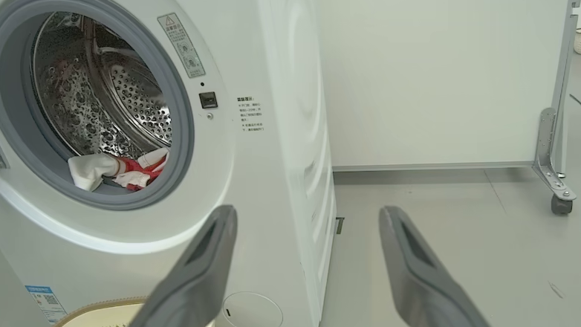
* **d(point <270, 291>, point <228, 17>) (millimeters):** 400
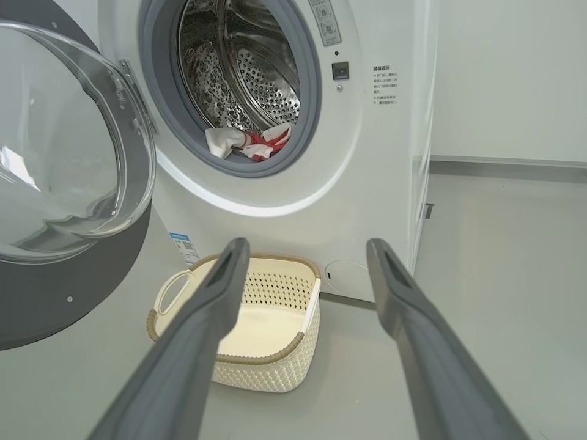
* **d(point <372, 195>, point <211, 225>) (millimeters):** 354
